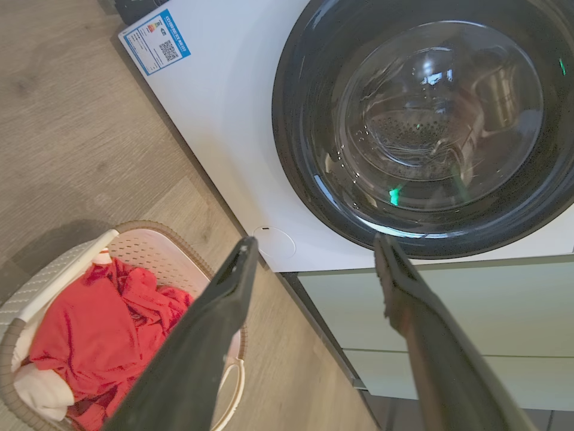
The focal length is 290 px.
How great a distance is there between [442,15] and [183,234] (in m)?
0.564

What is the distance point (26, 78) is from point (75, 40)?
0.110m

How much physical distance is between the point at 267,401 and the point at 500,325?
2.080ft

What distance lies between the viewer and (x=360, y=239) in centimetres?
55.7

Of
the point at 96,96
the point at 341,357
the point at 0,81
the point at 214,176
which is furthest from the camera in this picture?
the point at 341,357

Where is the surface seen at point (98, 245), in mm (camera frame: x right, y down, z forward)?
(-196, 31, 332)

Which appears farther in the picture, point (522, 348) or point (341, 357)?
point (341, 357)

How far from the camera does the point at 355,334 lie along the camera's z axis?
0.943 meters

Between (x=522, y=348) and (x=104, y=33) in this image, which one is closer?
(x=104, y=33)

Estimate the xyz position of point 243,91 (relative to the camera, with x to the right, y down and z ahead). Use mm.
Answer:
(-70, -204, 488)

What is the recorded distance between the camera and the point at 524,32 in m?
0.301

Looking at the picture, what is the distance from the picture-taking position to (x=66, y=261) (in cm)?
33.8

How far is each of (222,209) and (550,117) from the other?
2.091 feet

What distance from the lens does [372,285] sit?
73.2cm

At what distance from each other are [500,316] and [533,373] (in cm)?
32.9

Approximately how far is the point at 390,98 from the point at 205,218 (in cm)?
45.1

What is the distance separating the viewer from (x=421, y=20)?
1.112ft

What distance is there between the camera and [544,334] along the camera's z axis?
66.1 centimetres

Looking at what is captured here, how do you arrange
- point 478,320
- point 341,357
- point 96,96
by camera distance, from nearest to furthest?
point 96,96 < point 478,320 < point 341,357

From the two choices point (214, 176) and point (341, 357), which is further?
point (341, 357)

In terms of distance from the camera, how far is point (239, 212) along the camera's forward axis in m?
0.699

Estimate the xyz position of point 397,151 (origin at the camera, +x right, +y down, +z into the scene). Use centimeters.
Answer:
(18.8, -10.9, 48.1)

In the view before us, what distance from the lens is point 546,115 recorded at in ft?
1.132
